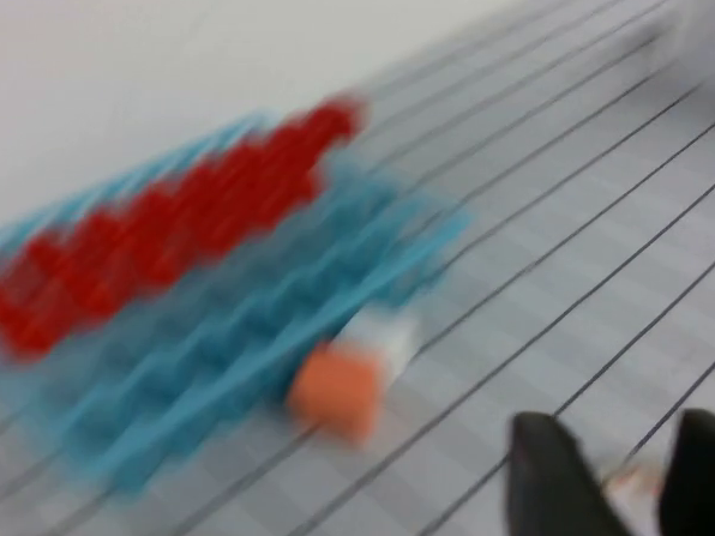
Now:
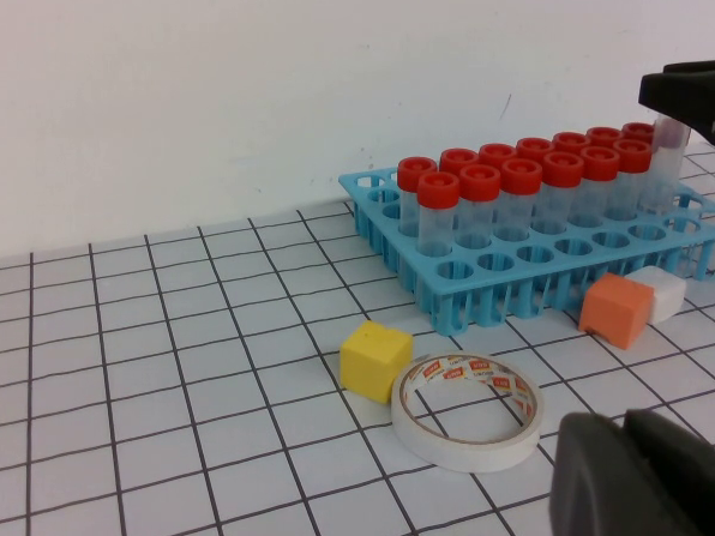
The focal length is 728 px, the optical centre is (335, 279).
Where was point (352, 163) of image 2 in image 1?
out of view
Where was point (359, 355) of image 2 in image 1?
out of view
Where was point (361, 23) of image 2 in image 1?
out of view
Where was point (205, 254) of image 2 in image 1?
out of view
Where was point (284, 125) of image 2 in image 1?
out of view
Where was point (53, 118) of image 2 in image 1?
out of view
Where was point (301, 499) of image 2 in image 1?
out of view
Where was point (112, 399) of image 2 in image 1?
out of view
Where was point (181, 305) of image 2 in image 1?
out of view
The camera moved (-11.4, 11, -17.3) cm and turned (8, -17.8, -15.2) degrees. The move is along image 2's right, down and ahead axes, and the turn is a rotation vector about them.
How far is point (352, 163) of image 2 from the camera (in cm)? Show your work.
In image 1: out of view, so can't triangulate
Depth ≈ 69.7 cm
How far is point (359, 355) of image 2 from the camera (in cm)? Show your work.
In image 1: out of view, so can't triangulate
Depth ≈ 46.1 cm
